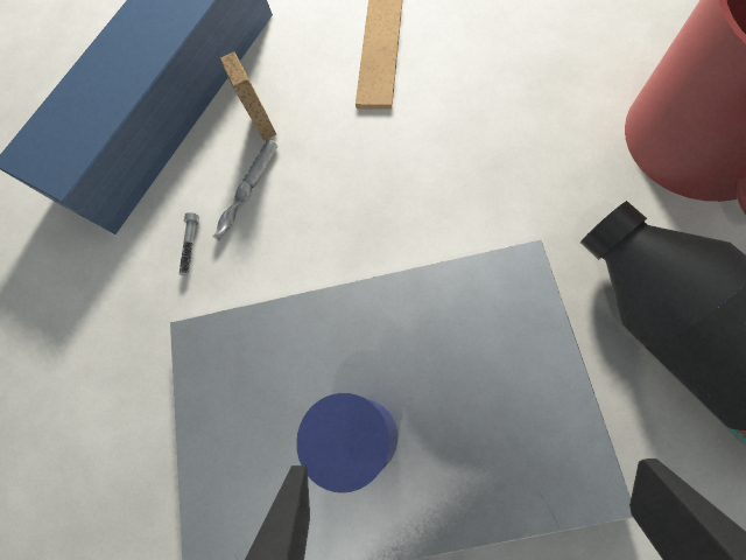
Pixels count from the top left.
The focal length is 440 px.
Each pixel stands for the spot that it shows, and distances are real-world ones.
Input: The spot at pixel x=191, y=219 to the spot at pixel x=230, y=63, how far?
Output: 9.8 centimeters
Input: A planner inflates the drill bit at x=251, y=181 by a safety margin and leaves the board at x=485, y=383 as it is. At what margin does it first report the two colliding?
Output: 5.1 centimeters
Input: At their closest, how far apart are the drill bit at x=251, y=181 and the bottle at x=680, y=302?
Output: 19.9 centimeters
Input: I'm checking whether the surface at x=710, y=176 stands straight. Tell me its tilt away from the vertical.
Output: 0 deg
